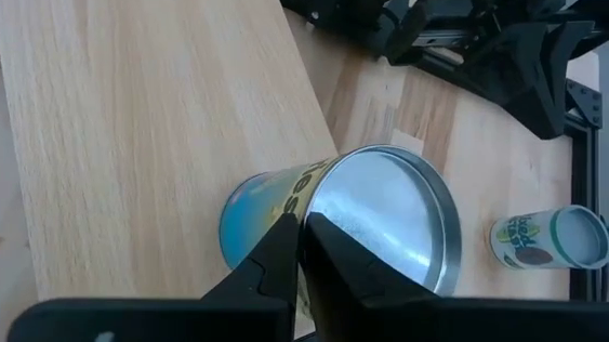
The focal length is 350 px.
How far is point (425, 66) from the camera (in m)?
0.475
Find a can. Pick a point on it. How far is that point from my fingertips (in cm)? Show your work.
Where the fingertips would meet: pixel (305, 228), depth: about 10.9 cm
Can: pixel (555, 238), depth: about 35.2 cm
Forward = object depth - fingertip depth = 35.2 - 10.9 = 24.3 cm
Right of the fingertips: about 27.9 cm
Down from the fingertips: about 5.3 cm
Distance = sqrt(forward^2 + right^2 + down^2) = sqrt(24.3^2 + 27.9^2 + 5.3^2) = 37.4 cm
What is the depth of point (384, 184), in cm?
13.2
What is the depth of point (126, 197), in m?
0.208
